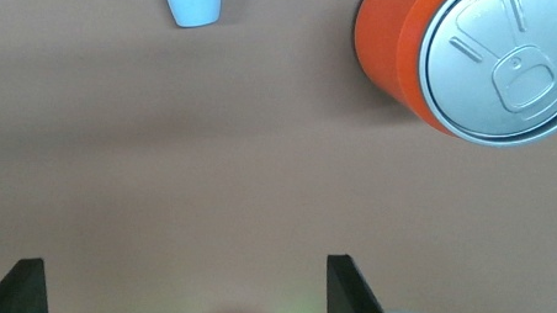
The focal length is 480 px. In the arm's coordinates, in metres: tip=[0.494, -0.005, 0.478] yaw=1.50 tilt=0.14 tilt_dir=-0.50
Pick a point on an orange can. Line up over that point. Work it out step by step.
Orange can: at (488, 44)
Spot straight below the gripper: (227, 47)
Error right in the picture ≈ 0.236 m
Error up in the picture ≈ 0.032 m
Picture right, in the arm's axes = (cos(yaw), sin(yaw)) = (cos(1.50), sin(1.50)) = (0.071, 0.997)
Picture up, in the arm's axes = (-sin(yaw), cos(yaw)) = (-0.997, 0.071)
Move = error right × picture right + error up × picture up = 0.236 × (0.071, 0.997) + 0.032 × (-0.997, 0.071) = (-0.015, 0.238) m
Goal = tip + move = (0.494, -0.005) + (-0.015, 0.238) = (0.479, 0.233) m
Distance to move = √((-0.015)² + 0.238²) = 0.238 m
Lined up already (within 0.02 m)? 0.238 ≥ 0.02, so no
